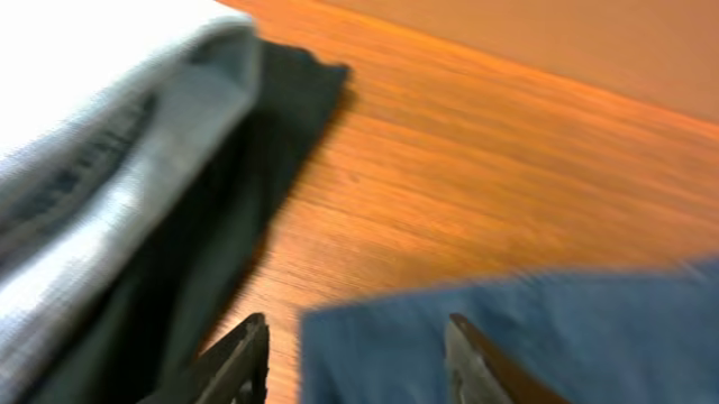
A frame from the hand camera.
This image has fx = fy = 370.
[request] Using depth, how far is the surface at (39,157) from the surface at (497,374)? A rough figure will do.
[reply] Approximately 0.15 meters
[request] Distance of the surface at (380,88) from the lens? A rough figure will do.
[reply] Approximately 0.25 meters
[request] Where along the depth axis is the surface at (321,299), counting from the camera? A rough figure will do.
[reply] Approximately 0.18 meters
